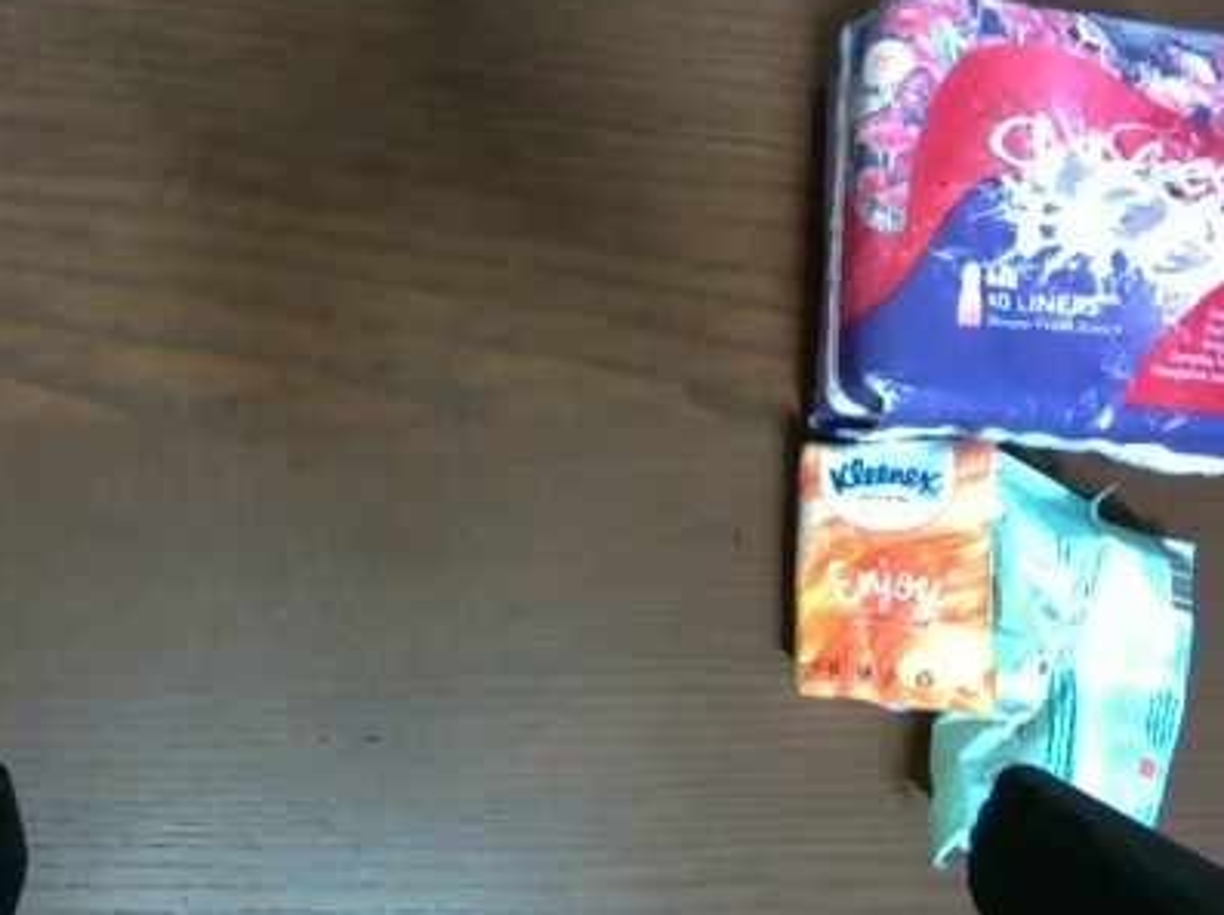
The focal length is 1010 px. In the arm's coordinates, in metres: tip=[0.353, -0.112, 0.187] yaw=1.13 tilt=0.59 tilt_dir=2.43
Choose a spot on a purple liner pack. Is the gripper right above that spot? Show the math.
Purple liner pack: pixel (1055, 223)
Going straight down, the gripper lands at: (363, 660)
Gap right in the picture ≈ 0.175 m
Gap up in the picture ≈ 0.118 m
Picture right, in the arm's axes = (cos(yaw), sin(yaw)) = (cos(1.13), sin(1.13)) = (0.427, 0.904)
Picture up, in the arm's axes = (-sin(yaw), cos(yaw)) = (-0.904, 0.427)
Move = gap right * picture right + gap up * picture up = 0.175 * (0.427, 0.904) + 0.118 * (-0.904, 0.427) = (-0.032, 0.209) m
New position = tip + move = (0.353, -0.112) + (-0.032, 0.209) = (0.321, 0.097) m
Distance to move = sqrt((-0.032)^2 + 0.209^2) = 0.211 m
Lined up (within 0.02 m)? 0.211 >= 0.02, so no
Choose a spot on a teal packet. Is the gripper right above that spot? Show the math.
Teal packet: pixel (1096, 583)
Going straight down, the gripper lands at: (363, 660)
Gap right in the picture ≈ 0.206 m
Gap up in the picture ≈ 0.023 m
Picture right, in the arm's axes = (cos(yaw), sin(yaw)) = (cos(1.13), sin(1.13)) = (0.427, 0.904)
Picture up, in the arm's axes = (-sin(yaw), cos(yaw)) = (-0.904, 0.427)
Move = gap right * picture right + gap up * picture up = 0.206 * (0.427, 0.904) + 0.023 * (-0.904, 0.427) = (0.067, 0.196) m
New position = tip + move = (0.353, -0.112) + (0.067, 0.196) = (0.420, 0.084) m
Distance to move = sqrt(0.067^2 + 0.196^2) = 0.207 m
Lined up (within 0.02 m)? 0.207 >= 0.02, so no
